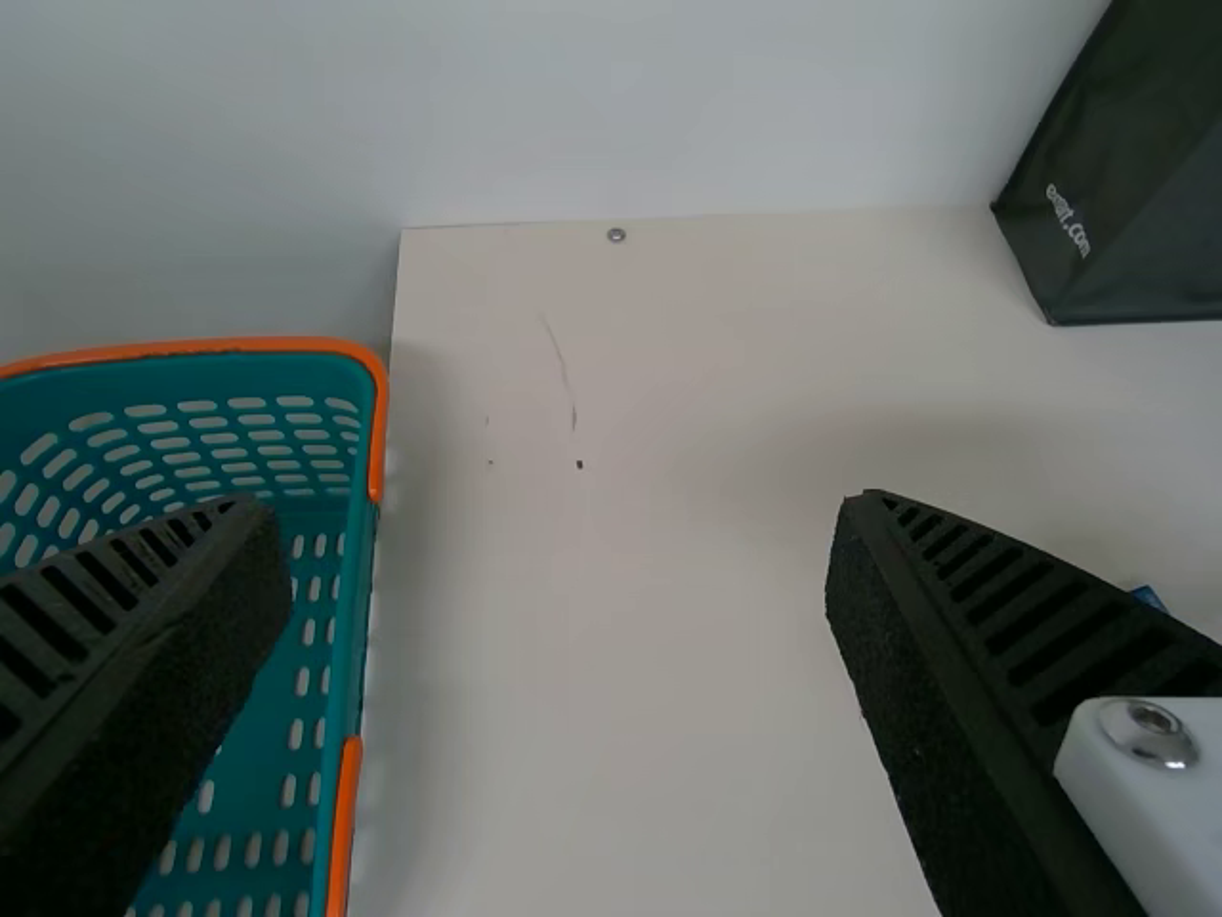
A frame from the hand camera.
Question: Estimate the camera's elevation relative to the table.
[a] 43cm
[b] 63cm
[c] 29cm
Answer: [a] 43cm

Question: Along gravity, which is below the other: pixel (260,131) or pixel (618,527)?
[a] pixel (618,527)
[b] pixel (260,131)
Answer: [a] pixel (618,527)

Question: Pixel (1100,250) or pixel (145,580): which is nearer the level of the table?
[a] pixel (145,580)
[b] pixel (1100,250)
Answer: [b] pixel (1100,250)

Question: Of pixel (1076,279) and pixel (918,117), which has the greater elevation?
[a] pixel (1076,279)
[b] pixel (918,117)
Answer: [b] pixel (918,117)

